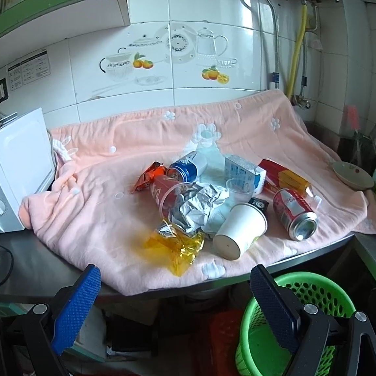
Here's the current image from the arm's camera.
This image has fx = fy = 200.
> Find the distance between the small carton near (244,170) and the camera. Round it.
18 in
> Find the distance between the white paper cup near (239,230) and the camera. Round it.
12 in
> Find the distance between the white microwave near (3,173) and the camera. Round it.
12 in
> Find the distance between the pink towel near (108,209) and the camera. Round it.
17 in
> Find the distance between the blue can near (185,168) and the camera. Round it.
18 in
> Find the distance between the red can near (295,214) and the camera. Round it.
12 in
